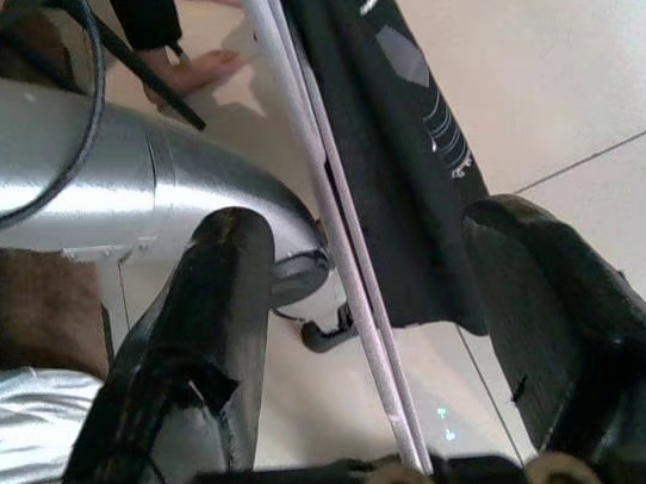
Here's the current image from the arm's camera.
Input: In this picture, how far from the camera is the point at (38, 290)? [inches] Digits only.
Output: 31.4
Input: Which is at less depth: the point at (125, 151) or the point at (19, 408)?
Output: point at (125, 151)
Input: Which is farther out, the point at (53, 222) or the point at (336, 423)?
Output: point at (336, 423)
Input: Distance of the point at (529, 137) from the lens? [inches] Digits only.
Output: 28.2
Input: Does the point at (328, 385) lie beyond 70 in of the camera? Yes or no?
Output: No.
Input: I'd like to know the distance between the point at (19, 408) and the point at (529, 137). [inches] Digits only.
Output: 31.4
